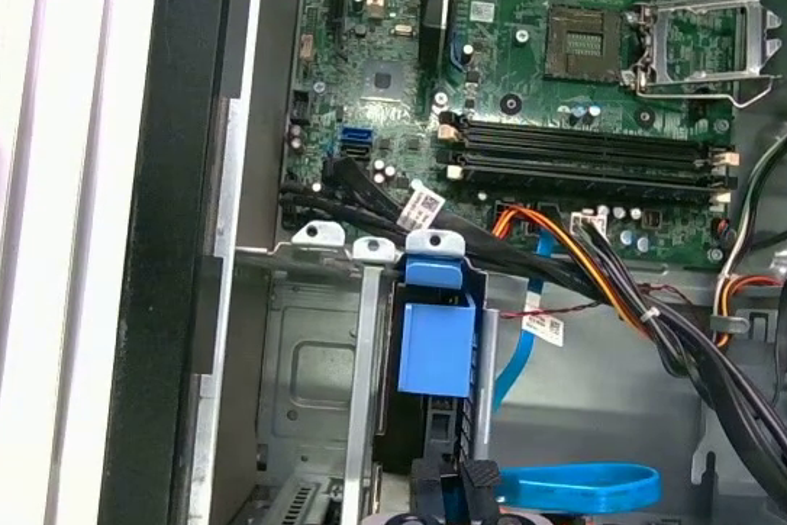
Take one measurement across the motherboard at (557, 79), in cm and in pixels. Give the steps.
Physical size ≈ 23.9 cm
Edge pixels: (294, 64), (733, 90)
Apparent size = sqrt((733 - 294)^2 + (90 - 64)^2) = 440 px
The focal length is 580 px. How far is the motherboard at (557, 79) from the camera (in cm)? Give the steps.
Distance from the camera = focal length * physical size / apparent size = 580 * 23.9 / 440 = 31.5 cm
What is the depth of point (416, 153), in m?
0.31
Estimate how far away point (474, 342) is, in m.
0.18
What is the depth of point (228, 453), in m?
0.24
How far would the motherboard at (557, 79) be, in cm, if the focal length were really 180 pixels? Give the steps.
Distance from the camera = focal length * physical size / apparent size = 180 * 23.9 / 440 = 9.8 cm
